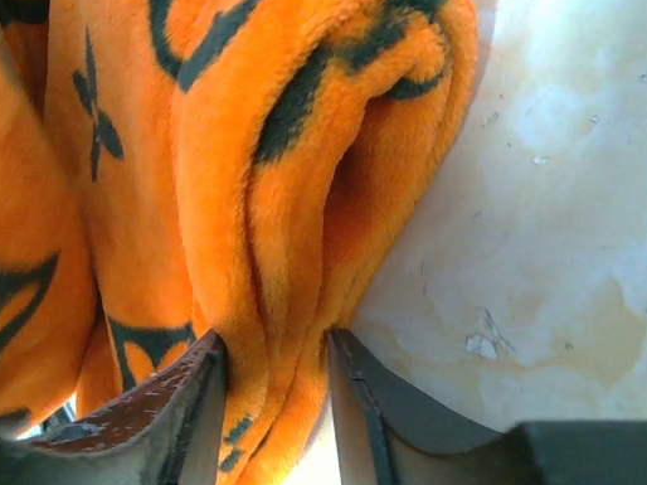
How far apart, point to point, are the spot at (627,122) and the spot at (267,369) in cm?
9.7 centimetres
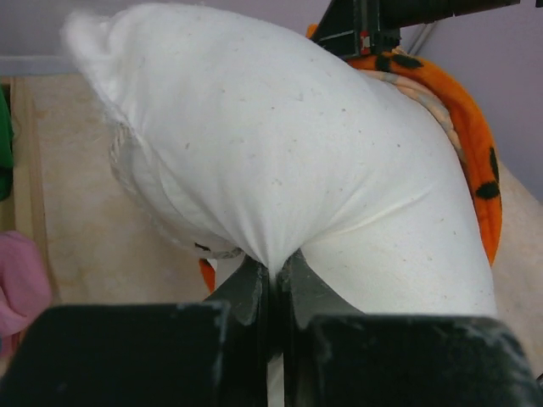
How far apart, point to point, are the spot at (277,167) and the spot at (442,316) in cm?
8.8 centimetres
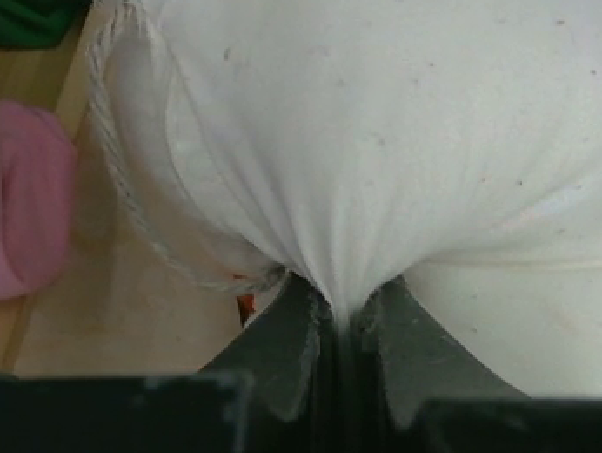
How far apart, point to point, are the spot at (380,103) and the spot at (101,344) in cm?
30.2 centimetres
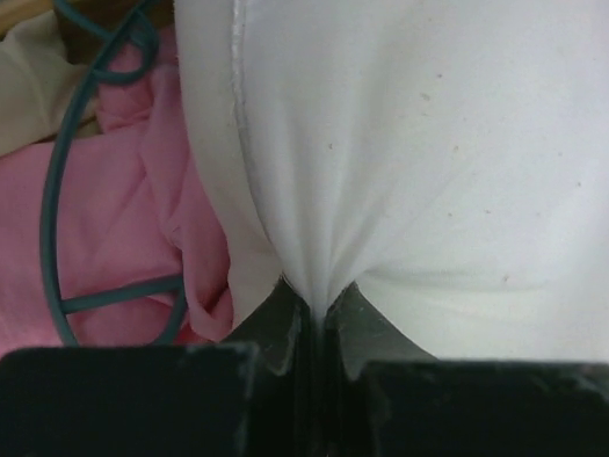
How far apart, point to point, are the spot at (121,443) and the spot at (436,20) in cm?
16.3 centimetres
